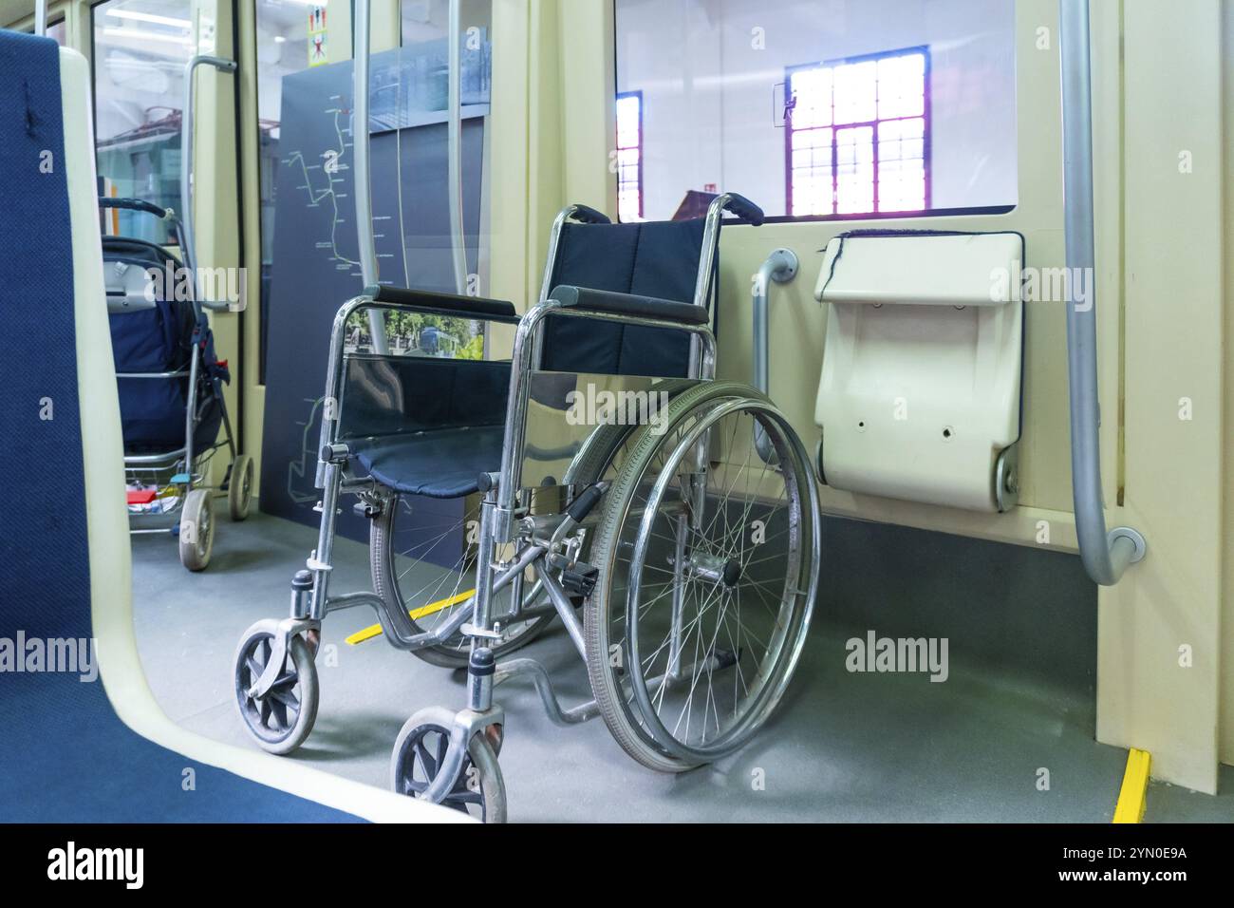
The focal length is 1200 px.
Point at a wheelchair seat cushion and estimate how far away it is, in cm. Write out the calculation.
Position in the image: (432, 460)
Endpoints: (357, 463), (500, 456)
Size in the image = sqrt((500 - 357)^2 + (463 - 456)^2) = 143 px
True size: about 24.8 cm
Distance from the camera = focal length * true size / size in the image = 1200 * 24.8 / 143 = 208.1 cm
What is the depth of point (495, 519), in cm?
180.1
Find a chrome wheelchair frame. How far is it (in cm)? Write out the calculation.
Position in the image: (532, 550)
Endpoints: (266, 747), (759, 218)
Size in the image = sqrt((759 - 266)^2 + (747 - 218)^2) = 723 px
True size: about 118.1 cm
Distance from the camera = focal length * true size / size in the image = 1200 * 118.1 / 723 = 196.0 cm
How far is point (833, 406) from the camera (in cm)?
228.3
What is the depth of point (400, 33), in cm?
327.4
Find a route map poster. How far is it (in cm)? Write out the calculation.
Position in the image: (337, 255)
Endpoints: (282, 516), (403, 52)
Size in the image = sqrt((403 - 282)^2 + (516 - 52)^2) = 480 px
True size: about 136.8 cm
Distance from the camera = focal length * true size / size in the image = 1200 * 136.8 / 480 = 342.0 cm
